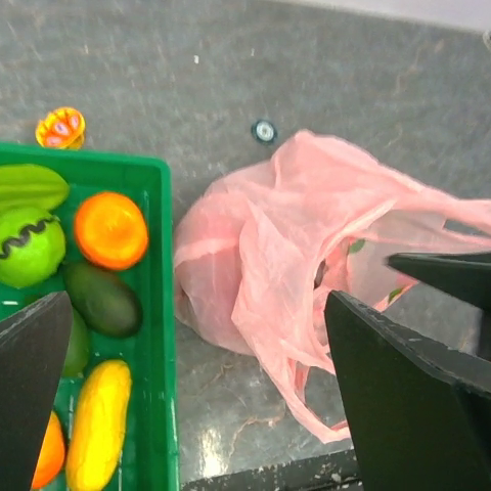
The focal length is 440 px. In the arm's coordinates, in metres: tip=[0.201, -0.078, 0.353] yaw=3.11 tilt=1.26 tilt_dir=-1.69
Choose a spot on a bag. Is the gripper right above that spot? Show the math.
Bag: pixel (291, 230)
Where the gripper would land: (114, 376)
Error right in the picture ≈ 0.152 m
Error up in the picture ≈ 0.133 m
Picture right, in the arm's axes = (cos(yaw), sin(yaw)) = (cos(3.11), sin(3.11)) = (-1.000, 0.032)
Picture up, in the arm's axes = (-sin(yaw), cos(yaw)) = (-0.032, -1.000)
Move = error right × picture right + error up × picture up = 0.152 × (-1.000, 0.032) + 0.133 × (-0.032, -1.000) = (-0.156, -0.128) m
Target = tip + move = (0.201, -0.078) + (-0.156, -0.128) = (0.045, -0.206) m
Distance to move = √((-0.156)² + (-0.128)²) = 0.202 m
Lined up (within 0.02 m)? 0.202 ≥ 0.02, so no
